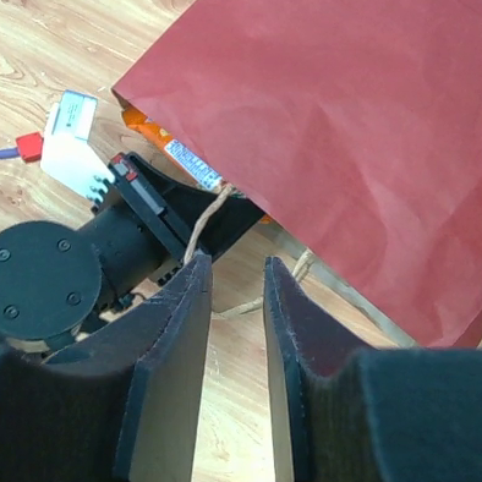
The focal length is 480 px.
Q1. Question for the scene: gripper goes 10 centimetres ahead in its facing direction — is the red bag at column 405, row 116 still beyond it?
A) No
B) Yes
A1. B)

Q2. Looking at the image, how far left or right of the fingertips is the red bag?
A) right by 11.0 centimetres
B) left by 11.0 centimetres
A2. A)

